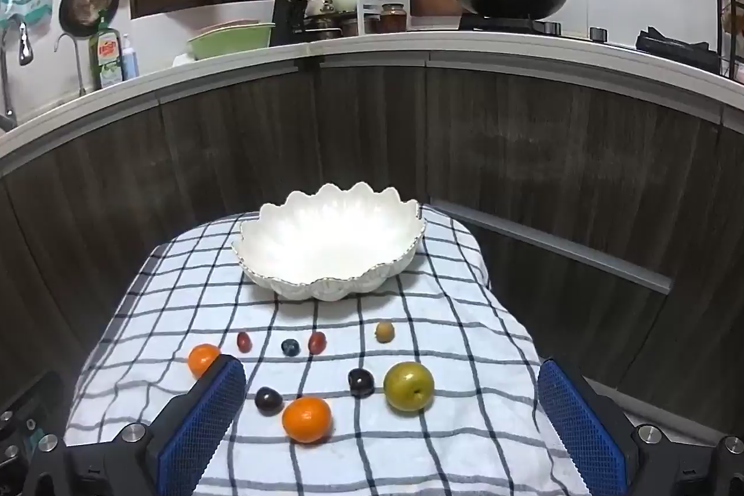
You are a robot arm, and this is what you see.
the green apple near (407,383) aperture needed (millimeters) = 47
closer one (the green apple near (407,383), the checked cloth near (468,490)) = checked cloth
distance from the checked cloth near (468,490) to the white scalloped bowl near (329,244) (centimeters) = 43.4
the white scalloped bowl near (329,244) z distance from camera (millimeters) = 584
